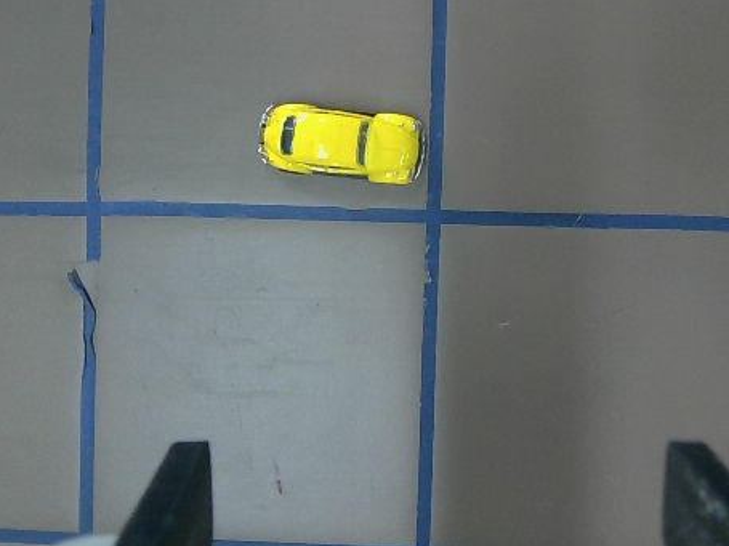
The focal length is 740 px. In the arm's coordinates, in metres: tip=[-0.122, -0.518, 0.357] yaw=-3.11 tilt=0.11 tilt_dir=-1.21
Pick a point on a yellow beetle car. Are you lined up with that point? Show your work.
Yellow beetle car: at (303, 138)
Going straight down, the gripper lands at: (410, 272)
Gap right in the image ≈ -0.072 m
Gap up in the image ≈ 0.093 m
Image right, in the arm's axes = (cos(yaw), sin(yaw)) = (cos(-3.11), sin(-3.11)) = (-1.000, -0.032)
Image up, in the arm's axes = (-sin(yaw), cos(yaw)) = (0.032, -1.000)
Move = gap right × image right + gap up × image up = -0.072 × (-1.000, -0.032) + 0.093 × (0.032, -1.000) = (0.075, -0.091) m
New position = tip + move = (-0.122, -0.518) + (0.075, -0.091) = (-0.047, -0.609) m
Distance to move = √(0.075² + (-0.091)²) = 0.118 m
Lined up (within 0.02 m)? 0.118 ≥ 0.02, so no
